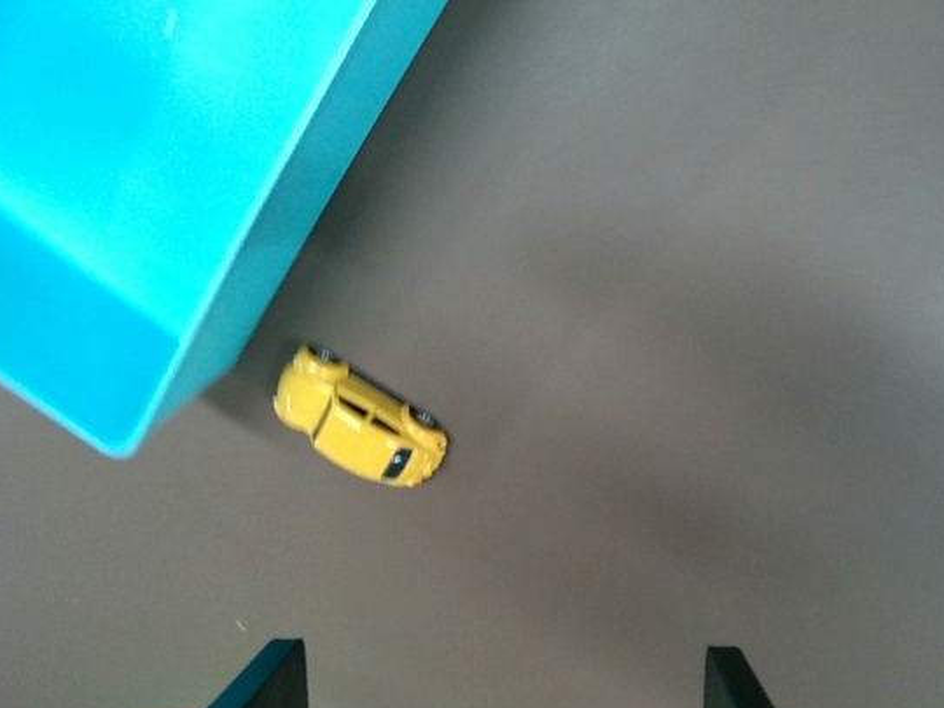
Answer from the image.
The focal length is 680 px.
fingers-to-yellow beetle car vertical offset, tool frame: 3.6 cm up
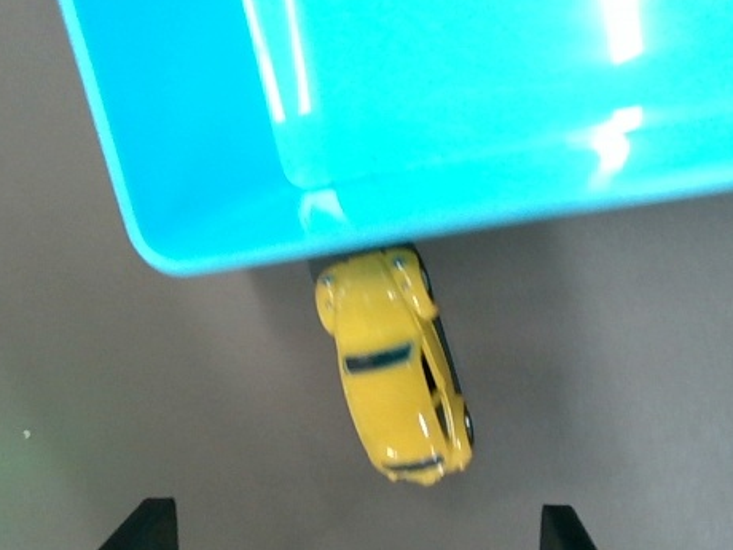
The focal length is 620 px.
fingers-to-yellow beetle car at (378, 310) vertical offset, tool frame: 5.3 cm up
